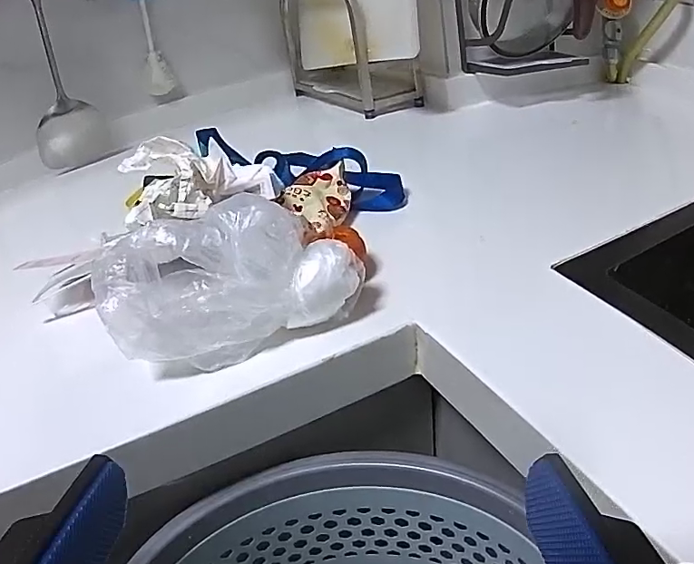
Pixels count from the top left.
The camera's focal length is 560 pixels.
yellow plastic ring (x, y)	no yellow plastic ring in view
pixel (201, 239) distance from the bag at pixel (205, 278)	19 mm
